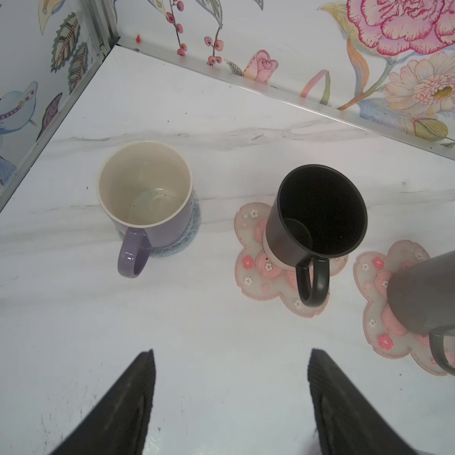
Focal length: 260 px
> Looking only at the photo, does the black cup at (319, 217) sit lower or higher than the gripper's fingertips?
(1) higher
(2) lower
(1)
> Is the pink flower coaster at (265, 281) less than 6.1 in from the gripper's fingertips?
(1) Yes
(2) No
(2)
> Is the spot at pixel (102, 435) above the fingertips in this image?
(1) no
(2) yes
(1)
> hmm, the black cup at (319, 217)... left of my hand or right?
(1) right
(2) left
(1)
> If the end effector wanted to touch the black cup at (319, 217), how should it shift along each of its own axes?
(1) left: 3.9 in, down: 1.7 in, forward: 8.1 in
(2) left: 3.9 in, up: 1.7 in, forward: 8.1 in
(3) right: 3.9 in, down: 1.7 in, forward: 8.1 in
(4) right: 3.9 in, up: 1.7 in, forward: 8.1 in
(3)
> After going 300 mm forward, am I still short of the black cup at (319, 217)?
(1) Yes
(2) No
(2)
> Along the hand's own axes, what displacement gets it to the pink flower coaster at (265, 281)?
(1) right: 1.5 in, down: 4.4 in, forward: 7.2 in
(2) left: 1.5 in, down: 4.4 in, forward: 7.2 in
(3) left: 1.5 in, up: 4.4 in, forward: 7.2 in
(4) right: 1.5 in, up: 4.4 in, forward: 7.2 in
(1)
